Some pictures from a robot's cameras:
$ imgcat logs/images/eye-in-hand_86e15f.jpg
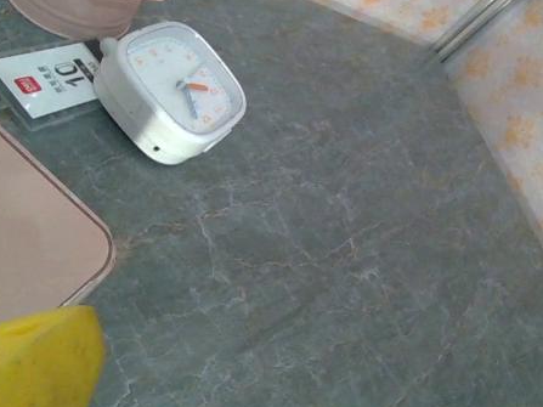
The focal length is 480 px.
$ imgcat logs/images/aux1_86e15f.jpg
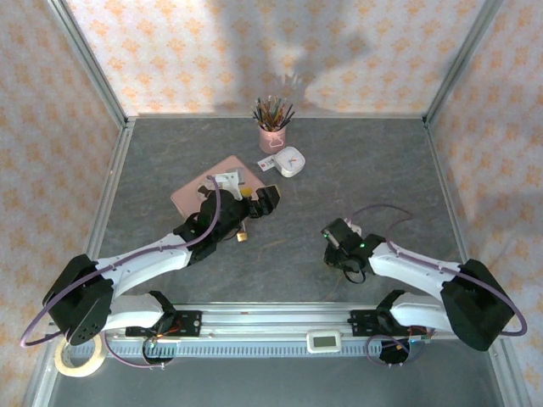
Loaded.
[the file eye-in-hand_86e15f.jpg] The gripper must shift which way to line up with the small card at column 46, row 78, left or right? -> left
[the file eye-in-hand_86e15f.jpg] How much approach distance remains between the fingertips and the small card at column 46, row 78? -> roughly 22.1 cm
